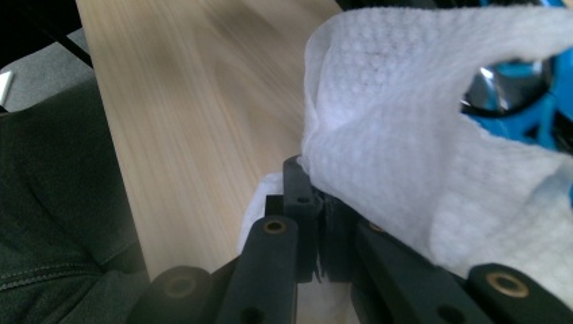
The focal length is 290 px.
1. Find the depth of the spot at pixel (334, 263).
3.1 inches
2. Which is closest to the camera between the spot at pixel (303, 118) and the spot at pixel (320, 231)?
the spot at pixel (320, 231)
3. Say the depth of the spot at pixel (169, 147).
5.7 inches
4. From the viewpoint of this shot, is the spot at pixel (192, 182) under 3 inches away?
no
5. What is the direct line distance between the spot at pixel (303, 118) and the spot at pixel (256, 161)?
1.2 inches
